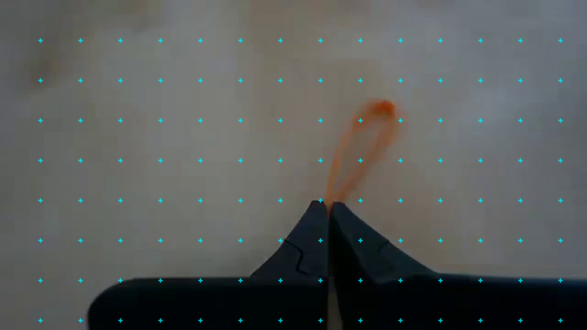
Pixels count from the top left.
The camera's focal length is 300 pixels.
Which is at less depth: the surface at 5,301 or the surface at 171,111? The surface at 5,301
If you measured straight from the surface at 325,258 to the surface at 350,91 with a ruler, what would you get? Approx. 9.7 centimetres
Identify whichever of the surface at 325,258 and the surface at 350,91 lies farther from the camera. The surface at 350,91
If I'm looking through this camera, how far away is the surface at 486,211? Approx. 11.5 centimetres
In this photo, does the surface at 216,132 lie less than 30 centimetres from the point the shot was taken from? Yes
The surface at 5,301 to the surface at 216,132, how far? Approx. 8.6 centimetres
